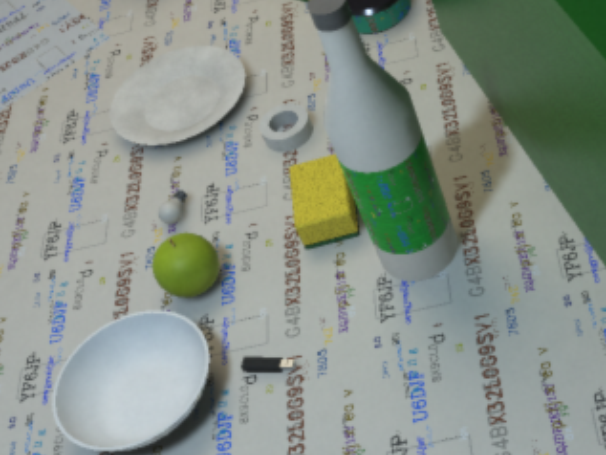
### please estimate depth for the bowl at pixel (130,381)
About 1104 mm

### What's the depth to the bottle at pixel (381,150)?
About 955 mm

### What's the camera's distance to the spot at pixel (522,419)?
About 950 mm

